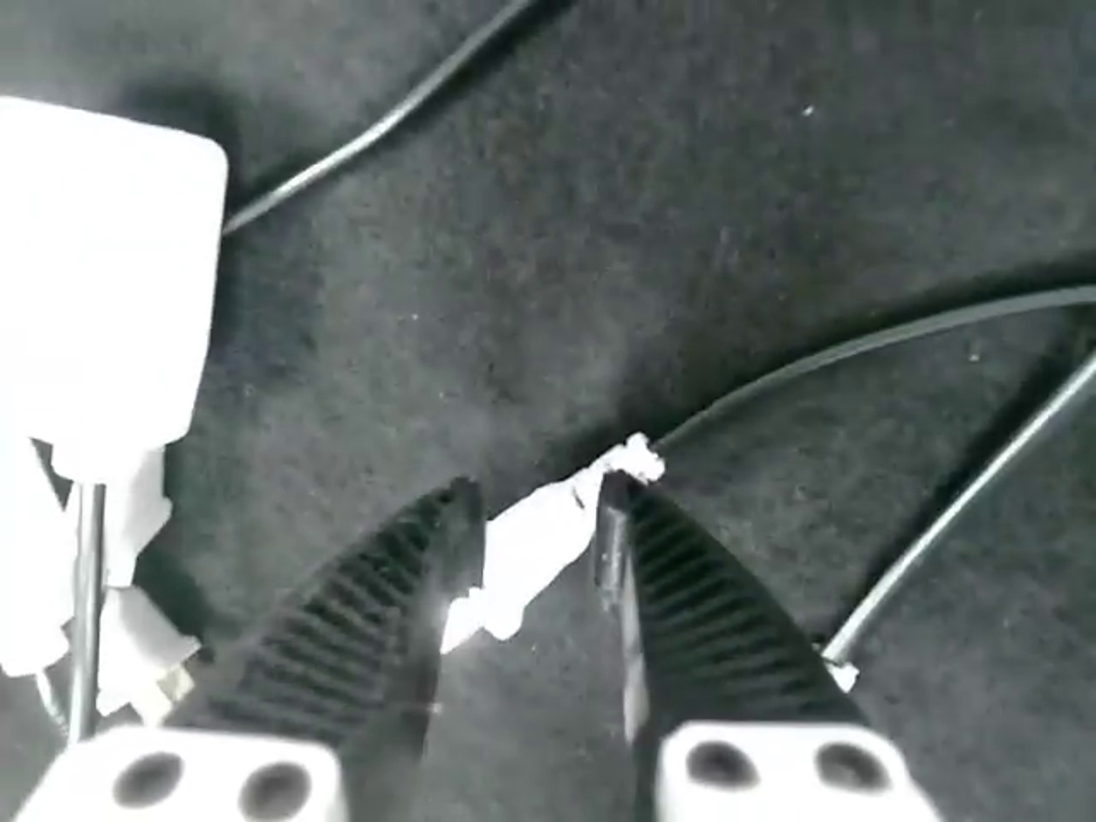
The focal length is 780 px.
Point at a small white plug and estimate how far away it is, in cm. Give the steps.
Pixel: (540, 545)
Endpoints: (507, 509), (567, 565)
Apparent span = √((567 - 507)² + (565 - 509)²) = 82 px
Real span ≈ 1.4 cm
Distance from the camera = focal length × real span / apparent span = 780 × 1.4 / 82 = 13.3 cm
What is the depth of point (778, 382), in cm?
12.0
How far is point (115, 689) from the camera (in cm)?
15.8
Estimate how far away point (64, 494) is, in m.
0.162
